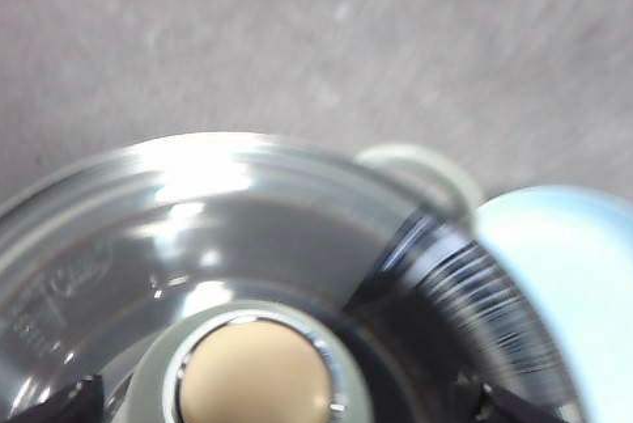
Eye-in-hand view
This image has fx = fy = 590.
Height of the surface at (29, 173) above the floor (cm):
0
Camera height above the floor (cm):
35
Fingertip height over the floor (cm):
22
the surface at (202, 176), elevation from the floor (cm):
14
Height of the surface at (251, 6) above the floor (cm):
0
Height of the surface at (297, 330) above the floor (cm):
19
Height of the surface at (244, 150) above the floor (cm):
14
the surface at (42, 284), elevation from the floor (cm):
13
